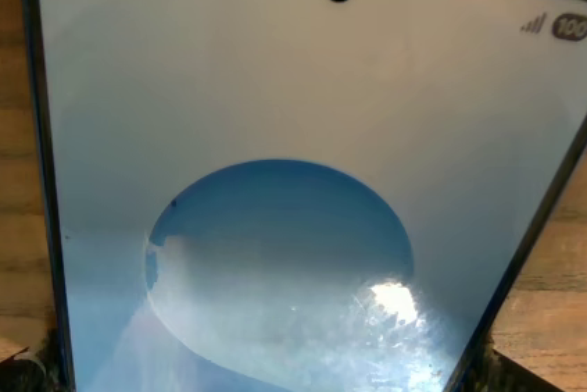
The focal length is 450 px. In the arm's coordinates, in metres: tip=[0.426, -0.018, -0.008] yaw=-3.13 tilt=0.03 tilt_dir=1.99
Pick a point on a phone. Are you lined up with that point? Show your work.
Phone: at (317, 118)
Spot straight below the gripper: (265, 370)
Offset right in the picture ~ 0.007 m
Offset up in the picture ~ 0.057 m
Picture right, in the arm's axes = (cos(yaw), sin(yaw)) = (cos(-3.13), sin(-3.13)) = (-1.000, -0.012)
Picture up, in the arm's axes = (-sin(yaw), cos(yaw)) = (0.012, -1.000)
Move = offset right * picture right + offset up * picture up = 0.007 * (-1.000, -0.012) + 0.057 * (0.012, -1.000) = (-0.006, -0.057) m
Target = tip + move = (0.426, -0.018) + (-0.006, -0.057) = (0.420, -0.075) m
Distance to move = sqrt((-0.006)**2 + (-0.057)**2) = 0.057 m
Lined up (within 0.02 m)? 0.057 >= 0.02, so no
